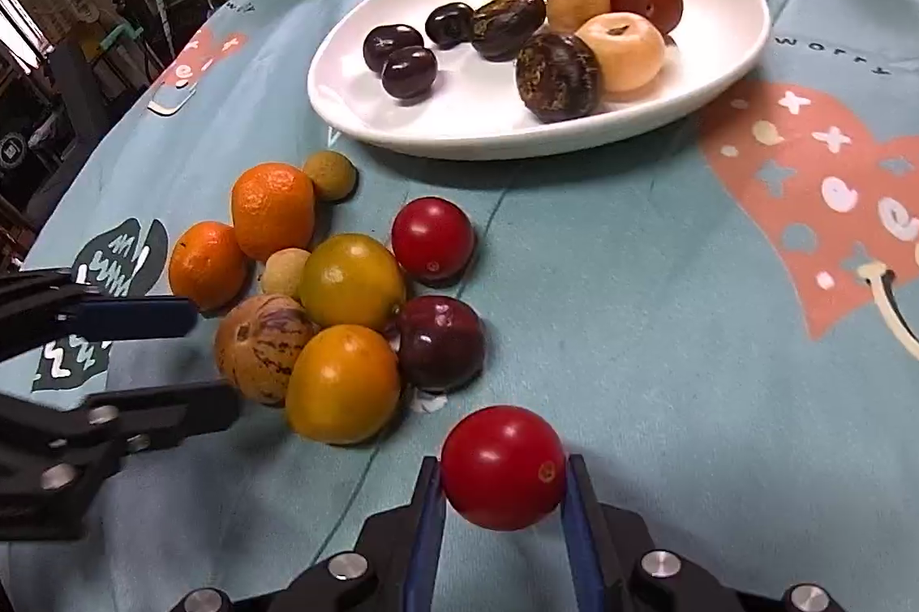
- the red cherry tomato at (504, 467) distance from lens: 10.3 centimeters
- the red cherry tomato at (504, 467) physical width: 2.8 centimeters
